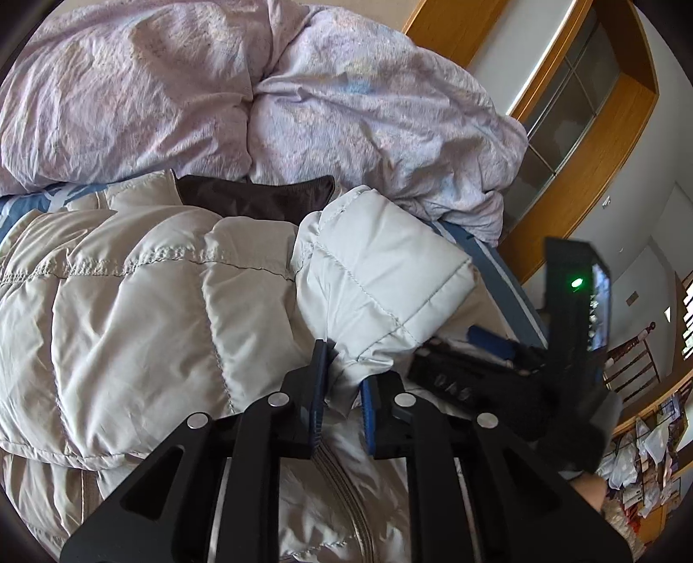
**Let me check the distance from pixel (358, 61) to the pale sleeve cuff at (381, 286).**
Somewhere around 35.2 cm.

**Let me check the distance from pixel (567, 245) to the crumpled lilac duvet at (217, 87).**
Somewhere around 39.4 cm.

**Let me check the distance from pixel (184, 259) to pixel (274, 227).**
Somewhere around 7.0 cm.

**Let me check the distance from pixel (256, 391) to pixel (324, 263).**
Somewhere around 7.2 cm.

**what depth is the crumpled lilac duvet at (217, 87) at**
That's 24.9 cm.

**The pale sleeve cuff at (381, 286) — depth?**
The pale sleeve cuff at (381, 286) sits about 9.9 cm away.

**Quick one: depth of pixel (358, 61)?**
The camera is 27.5 cm from pixel (358, 61).

**Has pixel (336, 97) got more than 20 cm of space between it and the camera? (Y/N)**
Y

